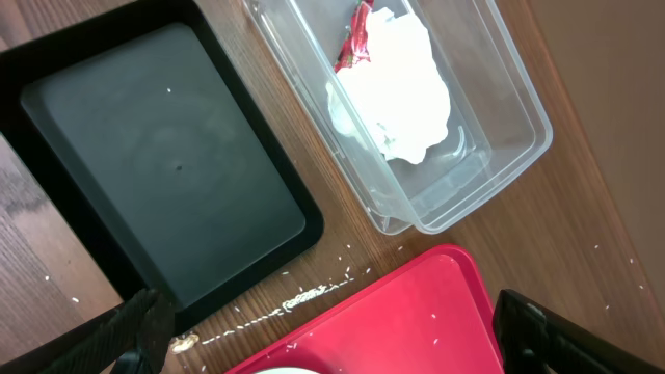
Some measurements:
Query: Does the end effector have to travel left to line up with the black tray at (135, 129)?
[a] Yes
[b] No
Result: [a]
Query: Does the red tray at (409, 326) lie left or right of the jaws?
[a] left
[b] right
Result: [b]
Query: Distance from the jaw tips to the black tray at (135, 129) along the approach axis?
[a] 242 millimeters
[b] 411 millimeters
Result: [a]
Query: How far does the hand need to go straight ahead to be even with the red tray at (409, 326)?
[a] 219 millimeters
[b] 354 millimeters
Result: [a]
